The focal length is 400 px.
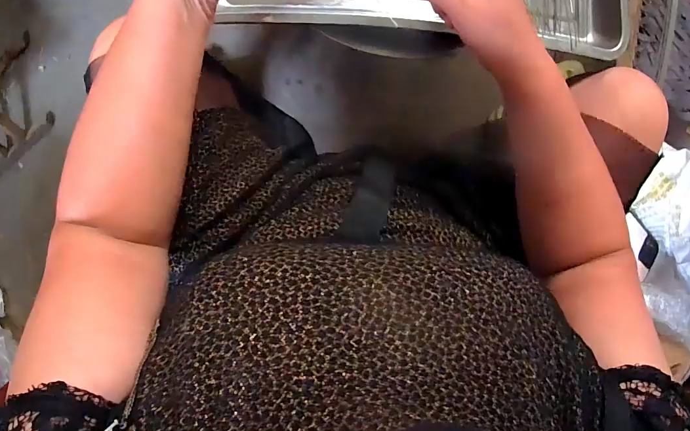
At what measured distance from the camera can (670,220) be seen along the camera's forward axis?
524 millimetres

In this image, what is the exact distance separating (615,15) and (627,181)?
210mm

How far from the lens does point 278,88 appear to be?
77.6 cm

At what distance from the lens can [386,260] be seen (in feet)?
0.784

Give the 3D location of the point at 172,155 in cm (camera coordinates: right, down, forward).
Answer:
(-12.2, -4.0, 26.6)

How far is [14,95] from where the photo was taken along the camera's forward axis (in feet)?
2.420

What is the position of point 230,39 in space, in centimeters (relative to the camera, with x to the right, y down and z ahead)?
(-23.7, -35.8, 75.1)

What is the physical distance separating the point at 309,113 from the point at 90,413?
705 mm

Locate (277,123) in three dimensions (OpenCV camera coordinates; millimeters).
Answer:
(-88, -119, 509)

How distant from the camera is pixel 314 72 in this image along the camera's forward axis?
771 mm

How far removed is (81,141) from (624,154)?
0.462 metres

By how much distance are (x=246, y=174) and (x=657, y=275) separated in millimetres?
722

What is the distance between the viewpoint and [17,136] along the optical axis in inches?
31.14

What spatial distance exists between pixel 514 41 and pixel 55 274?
1.177ft

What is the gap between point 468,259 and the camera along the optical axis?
0.245m

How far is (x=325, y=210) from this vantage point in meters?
0.364

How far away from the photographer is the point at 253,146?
0.388 meters
